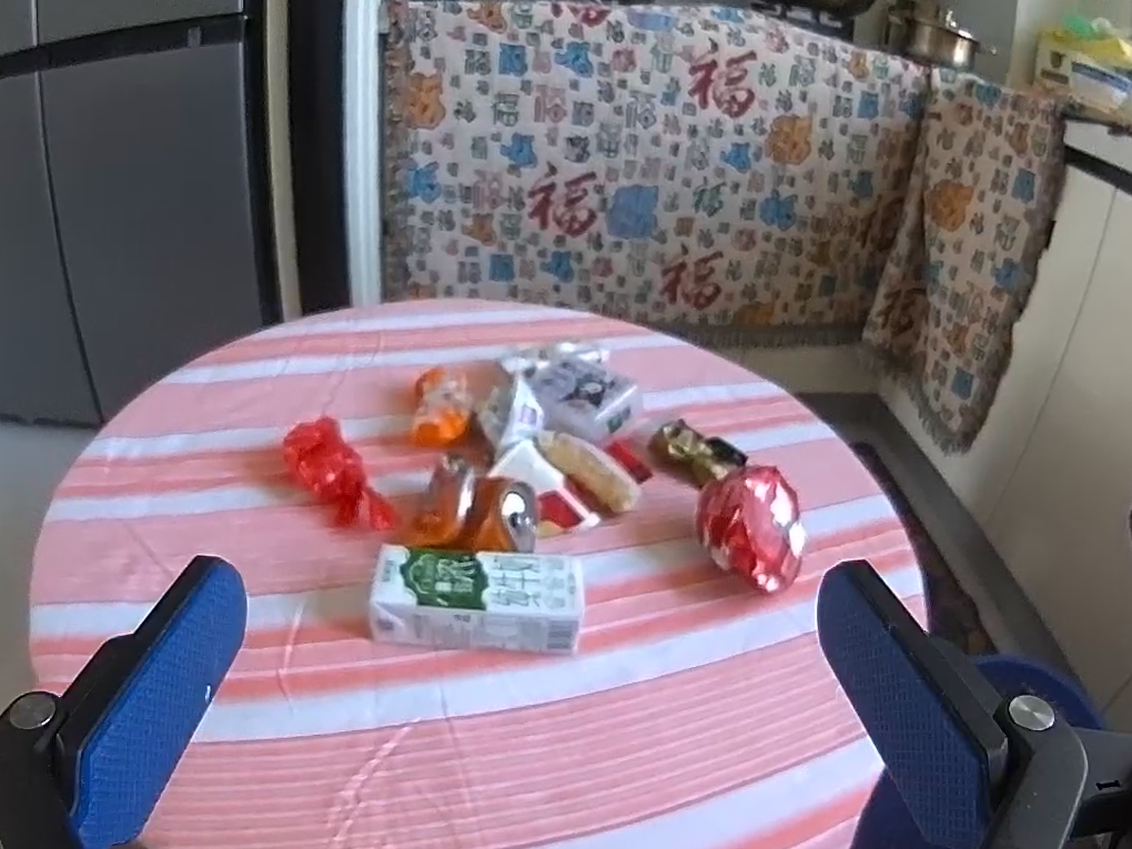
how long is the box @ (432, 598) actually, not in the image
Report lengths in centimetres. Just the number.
11.7
